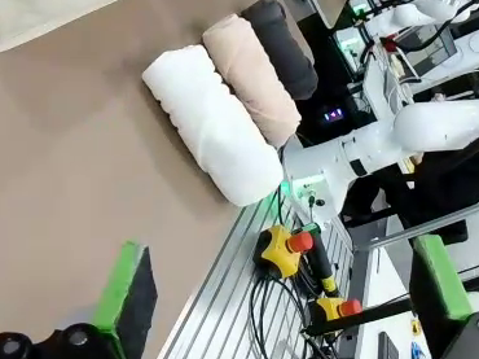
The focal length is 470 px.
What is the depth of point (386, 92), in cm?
247.0
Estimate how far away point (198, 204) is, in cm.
55.0
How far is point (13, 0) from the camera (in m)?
0.34
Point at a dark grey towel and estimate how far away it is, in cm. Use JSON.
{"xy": [267, 16], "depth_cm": 84.6}
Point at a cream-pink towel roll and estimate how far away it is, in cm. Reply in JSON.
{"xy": [241, 58], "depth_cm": 69.7}
